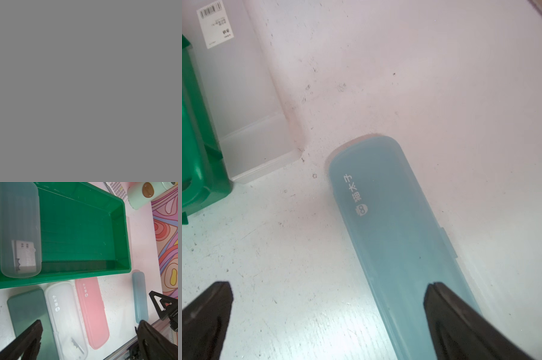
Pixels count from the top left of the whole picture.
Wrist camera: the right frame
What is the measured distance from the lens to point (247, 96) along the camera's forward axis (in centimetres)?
19.9

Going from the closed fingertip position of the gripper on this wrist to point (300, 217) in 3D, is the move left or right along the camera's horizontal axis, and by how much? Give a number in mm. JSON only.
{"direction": "left", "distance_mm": 52}

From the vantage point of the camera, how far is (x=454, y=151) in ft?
0.739

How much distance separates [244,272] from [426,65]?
0.946 feet

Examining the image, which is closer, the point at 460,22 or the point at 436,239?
the point at 436,239

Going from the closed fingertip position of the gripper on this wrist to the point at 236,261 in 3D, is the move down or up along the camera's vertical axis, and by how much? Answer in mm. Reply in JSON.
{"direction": "down", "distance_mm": 28}

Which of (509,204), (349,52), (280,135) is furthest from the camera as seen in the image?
(349,52)

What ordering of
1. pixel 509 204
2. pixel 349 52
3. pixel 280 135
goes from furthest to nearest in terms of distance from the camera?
pixel 349 52 → pixel 509 204 → pixel 280 135

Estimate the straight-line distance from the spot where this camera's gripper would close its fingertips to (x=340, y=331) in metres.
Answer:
0.123

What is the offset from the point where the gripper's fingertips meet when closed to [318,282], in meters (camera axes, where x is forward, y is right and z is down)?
(0.099, -0.030, 0.043)

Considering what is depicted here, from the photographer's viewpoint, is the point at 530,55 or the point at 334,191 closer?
the point at 334,191

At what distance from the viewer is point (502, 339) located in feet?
0.243

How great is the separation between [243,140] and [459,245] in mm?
232

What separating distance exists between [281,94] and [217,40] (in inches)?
3.89

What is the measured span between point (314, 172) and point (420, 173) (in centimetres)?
11.2

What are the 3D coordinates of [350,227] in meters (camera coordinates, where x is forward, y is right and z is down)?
(0.194, -0.012, 0.042)

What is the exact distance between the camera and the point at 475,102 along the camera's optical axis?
9.31 inches

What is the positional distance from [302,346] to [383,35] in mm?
326

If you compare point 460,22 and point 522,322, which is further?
point 460,22

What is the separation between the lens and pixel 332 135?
22.3cm

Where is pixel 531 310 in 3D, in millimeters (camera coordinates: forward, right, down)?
(199, 146, 107)

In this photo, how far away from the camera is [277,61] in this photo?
23.7 centimetres

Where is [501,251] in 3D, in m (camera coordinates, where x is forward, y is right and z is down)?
(0.208, 0.128, 0.062)

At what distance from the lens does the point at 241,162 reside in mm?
184

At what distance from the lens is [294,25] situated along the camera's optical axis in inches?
9.79

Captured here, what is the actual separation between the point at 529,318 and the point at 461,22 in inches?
11.56

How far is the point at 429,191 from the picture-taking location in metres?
0.217
